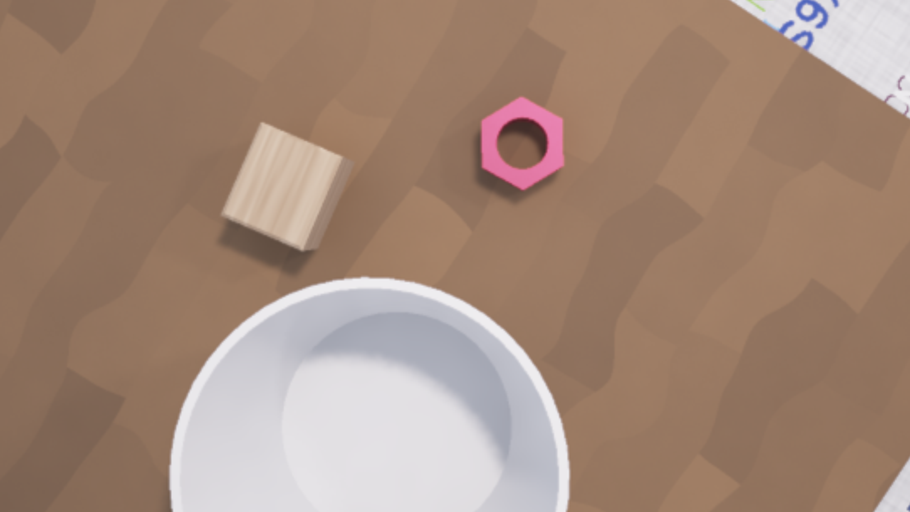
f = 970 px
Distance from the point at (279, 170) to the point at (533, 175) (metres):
0.08
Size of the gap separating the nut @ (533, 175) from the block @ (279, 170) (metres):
0.04
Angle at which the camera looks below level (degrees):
86
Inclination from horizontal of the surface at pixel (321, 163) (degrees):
1
